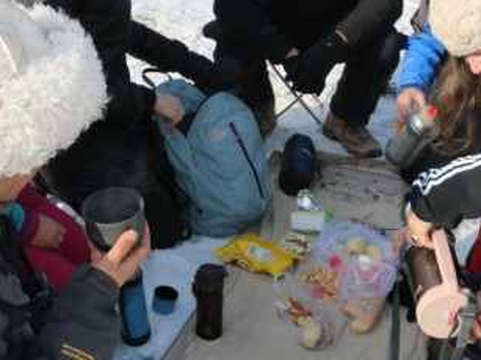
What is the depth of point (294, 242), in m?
3.953
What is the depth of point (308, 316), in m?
3.553
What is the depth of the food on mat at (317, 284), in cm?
369.5
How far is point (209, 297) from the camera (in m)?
3.311
